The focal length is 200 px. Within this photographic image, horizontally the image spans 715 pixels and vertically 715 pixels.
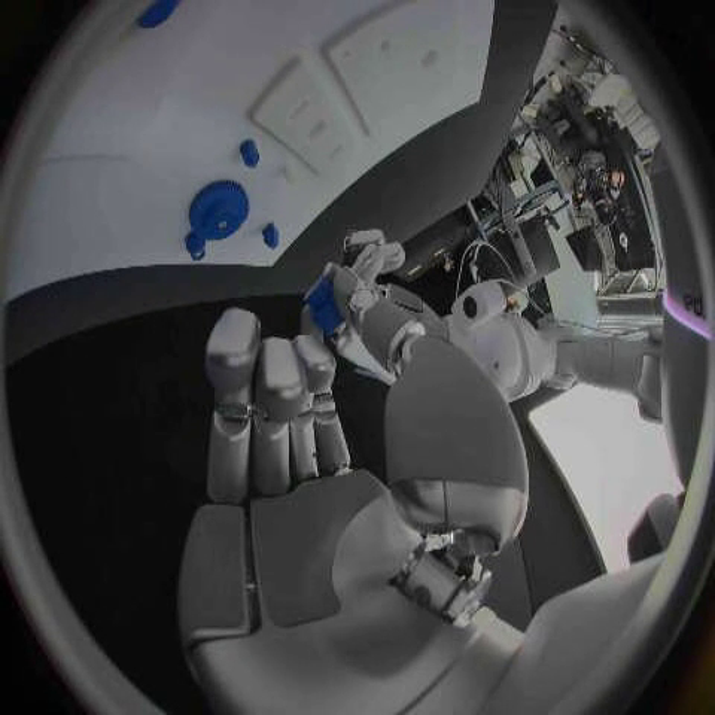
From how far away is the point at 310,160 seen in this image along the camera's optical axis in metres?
0.165

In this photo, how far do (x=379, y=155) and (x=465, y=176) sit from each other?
0.962ft

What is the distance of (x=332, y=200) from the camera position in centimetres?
25.7

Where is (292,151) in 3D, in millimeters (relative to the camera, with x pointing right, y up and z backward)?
(-56, 157, -148)

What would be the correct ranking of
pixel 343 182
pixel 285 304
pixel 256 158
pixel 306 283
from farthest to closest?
pixel 285 304, pixel 306 283, pixel 343 182, pixel 256 158

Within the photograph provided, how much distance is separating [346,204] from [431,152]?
156 mm

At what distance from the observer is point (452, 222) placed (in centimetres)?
123.5

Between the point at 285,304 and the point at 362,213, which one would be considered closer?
the point at 362,213

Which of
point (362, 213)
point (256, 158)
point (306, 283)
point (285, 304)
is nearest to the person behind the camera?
point (256, 158)

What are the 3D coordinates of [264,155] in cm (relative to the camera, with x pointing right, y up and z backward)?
(-7.9, 14.6, -13.7)

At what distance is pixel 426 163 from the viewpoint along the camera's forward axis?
26.3 cm

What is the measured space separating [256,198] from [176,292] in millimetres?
168

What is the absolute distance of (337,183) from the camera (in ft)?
0.748

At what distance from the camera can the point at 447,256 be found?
68.81 inches

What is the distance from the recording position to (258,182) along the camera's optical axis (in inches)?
6.30

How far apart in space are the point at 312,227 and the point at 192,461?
530mm

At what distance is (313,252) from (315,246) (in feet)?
0.059

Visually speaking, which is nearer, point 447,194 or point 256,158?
point 256,158

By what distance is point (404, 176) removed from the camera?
0.279m

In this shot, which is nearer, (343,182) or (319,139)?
(319,139)

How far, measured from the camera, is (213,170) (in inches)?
4.63

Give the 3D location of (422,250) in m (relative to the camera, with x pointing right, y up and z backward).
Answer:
(0.548, 0.656, -1.418)

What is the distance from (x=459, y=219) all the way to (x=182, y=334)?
1.646 metres
